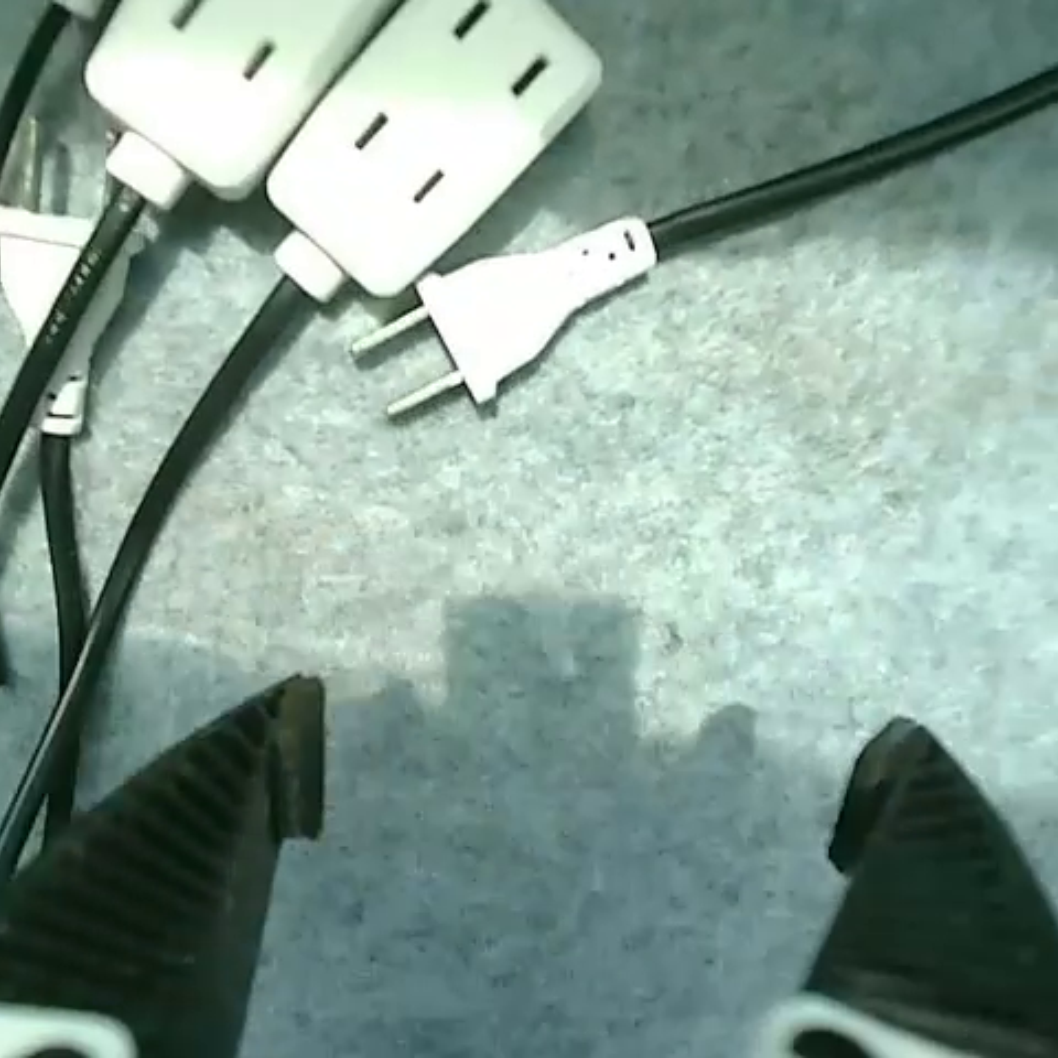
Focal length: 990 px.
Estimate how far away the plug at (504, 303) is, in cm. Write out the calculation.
Physical size ≈ 2.0 cm
Edge pixels: (471, 263), (543, 350)
Size in pixels = √((543 − 471)² + (350 − 263)²) = 113 px
Distance from the camera = focal length × physical size / size in pixels = 990 × 2.0 / 113 = 17.5 cm
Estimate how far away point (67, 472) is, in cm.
18.3
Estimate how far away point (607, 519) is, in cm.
18.9
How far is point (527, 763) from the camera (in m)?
0.20
